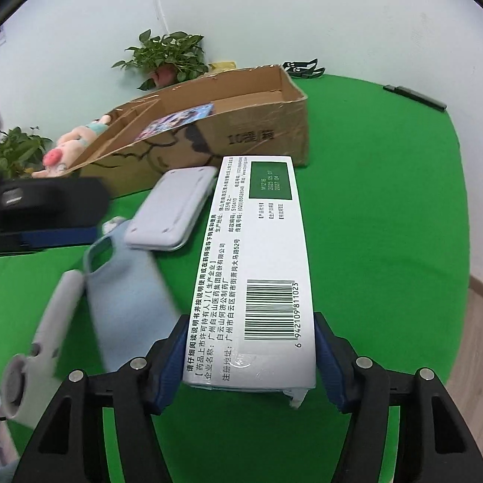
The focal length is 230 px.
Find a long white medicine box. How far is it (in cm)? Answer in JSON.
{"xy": [254, 268], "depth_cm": 12.7}
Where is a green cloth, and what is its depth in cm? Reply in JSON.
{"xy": [381, 223], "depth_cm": 19.0}
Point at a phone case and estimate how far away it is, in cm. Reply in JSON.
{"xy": [124, 294], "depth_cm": 17.0}
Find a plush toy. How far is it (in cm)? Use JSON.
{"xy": [76, 141], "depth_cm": 27.3}
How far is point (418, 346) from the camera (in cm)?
12.0
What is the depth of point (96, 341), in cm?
15.8
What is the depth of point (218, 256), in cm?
13.2
